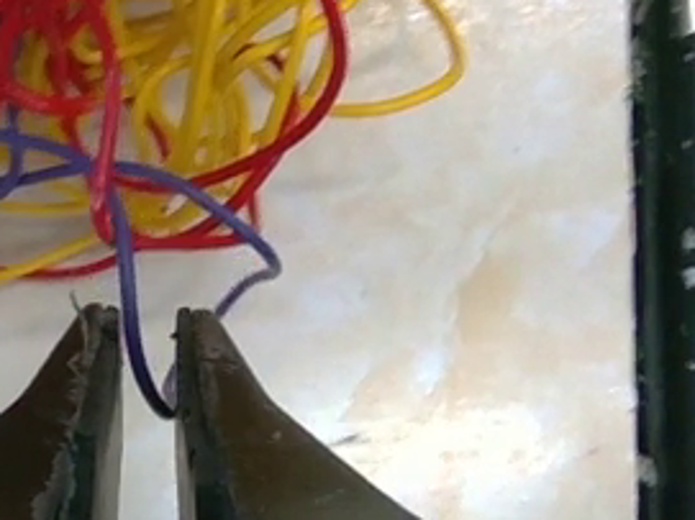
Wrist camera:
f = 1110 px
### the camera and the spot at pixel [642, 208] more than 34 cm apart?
No.

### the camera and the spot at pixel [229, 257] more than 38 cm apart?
No.

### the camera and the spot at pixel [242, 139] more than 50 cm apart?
No.

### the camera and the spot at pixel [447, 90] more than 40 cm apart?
No.

